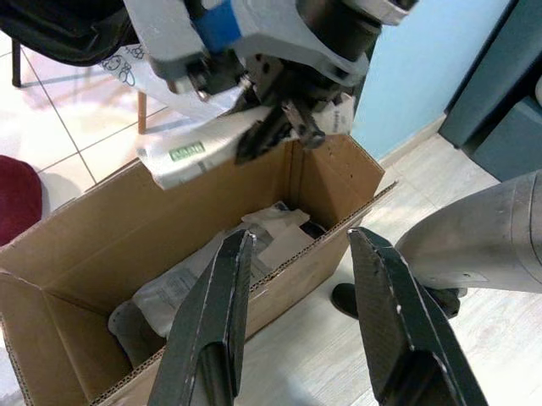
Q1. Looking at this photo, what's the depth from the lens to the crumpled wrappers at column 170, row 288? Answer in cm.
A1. 62.5

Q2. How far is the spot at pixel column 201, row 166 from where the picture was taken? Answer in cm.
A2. 20.1

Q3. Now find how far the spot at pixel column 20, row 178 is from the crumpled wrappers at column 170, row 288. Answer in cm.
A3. 54.7

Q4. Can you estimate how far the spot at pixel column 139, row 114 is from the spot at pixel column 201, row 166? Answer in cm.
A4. 83.5

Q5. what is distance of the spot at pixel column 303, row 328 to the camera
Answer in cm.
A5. 73.2

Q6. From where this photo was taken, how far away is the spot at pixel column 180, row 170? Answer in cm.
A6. 19.0

